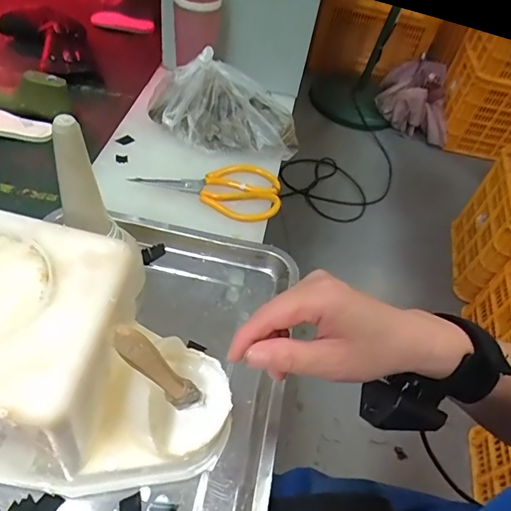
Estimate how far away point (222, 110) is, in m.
0.577
